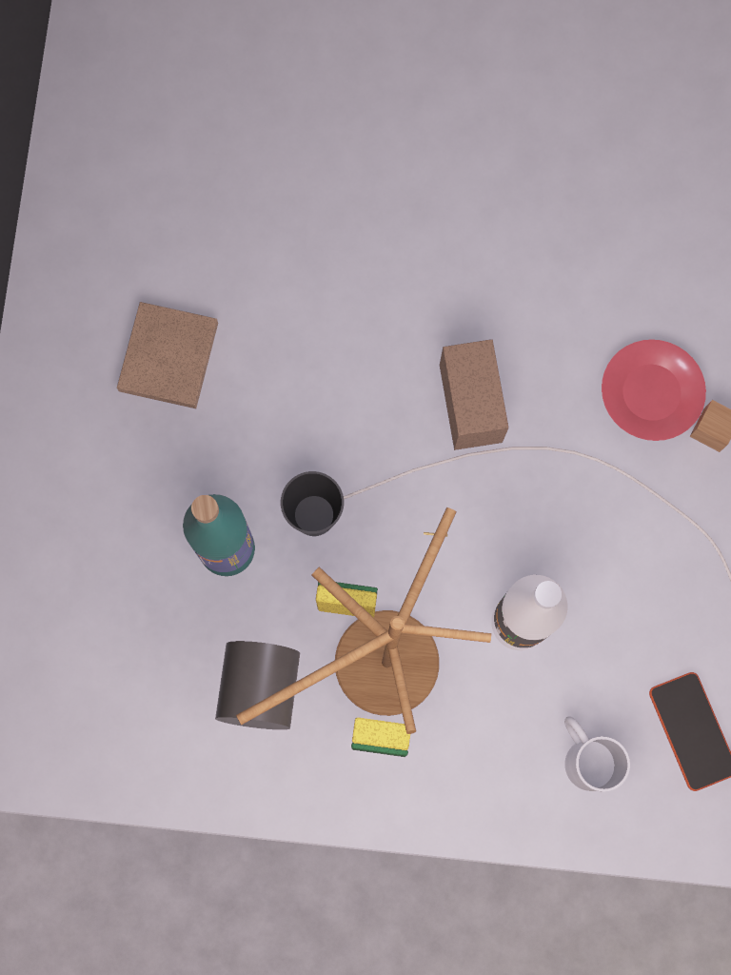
1. what depth is the mug seen at (595,760) at
1.94 m
2. how far apart the sponge seen at (380,737) and the cube seen at (714,427)
0.66 m
3. Estimate the distance between the camera and the plate seen at (653,389).
2.04 m
4. Looking at this photo, what's the depth of the cube seen at (714,427)?
1.99 m
5. what is distance between the plate seen at (653,389) and the mug seen at (595,760)
0.51 m
